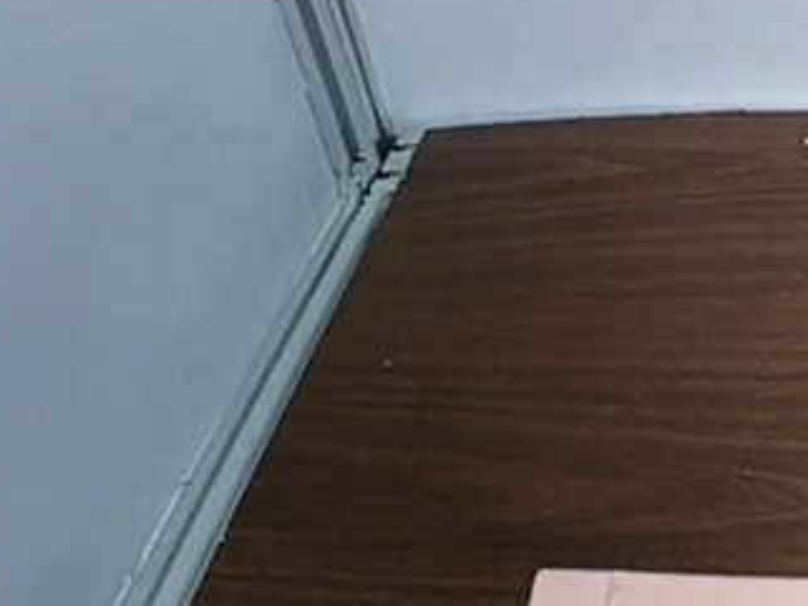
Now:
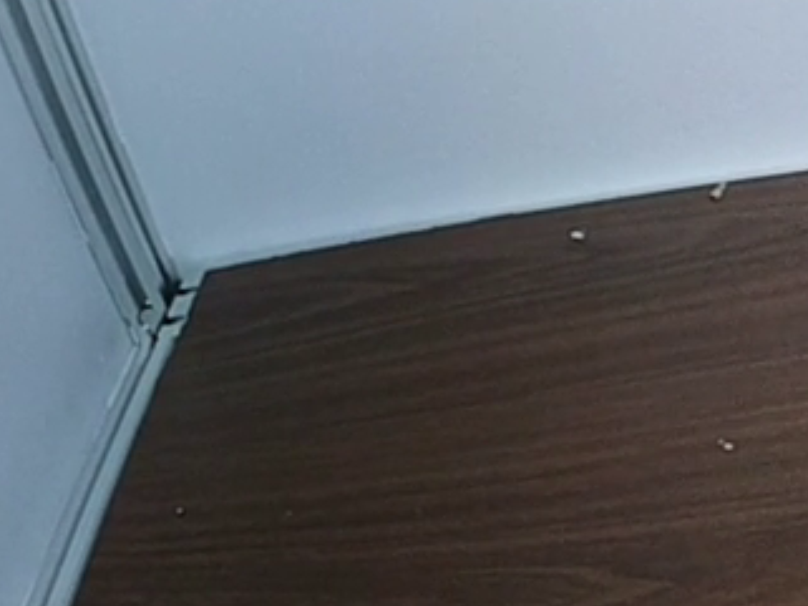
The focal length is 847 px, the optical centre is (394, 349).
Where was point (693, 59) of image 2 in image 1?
out of view
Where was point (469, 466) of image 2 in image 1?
[689, 357]
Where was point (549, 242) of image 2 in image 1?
[782, 145]
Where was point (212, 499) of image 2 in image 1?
[422, 356]
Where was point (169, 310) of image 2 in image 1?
[384, 165]
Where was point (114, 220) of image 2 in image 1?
[336, 68]
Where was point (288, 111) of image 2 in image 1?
out of view
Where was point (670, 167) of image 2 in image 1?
out of view
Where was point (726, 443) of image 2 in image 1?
out of view
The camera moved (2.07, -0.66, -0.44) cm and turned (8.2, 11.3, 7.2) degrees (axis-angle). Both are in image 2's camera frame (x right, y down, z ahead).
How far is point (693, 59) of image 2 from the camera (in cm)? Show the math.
In image 1: out of view, so can't triangulate
Estimated depth ≈ 40.6 cm
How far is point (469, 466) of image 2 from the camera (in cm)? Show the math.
In image 1: (689, 357)
Lens distortion: too large to triangulate
Estimated depth ≈ 29.7 cm
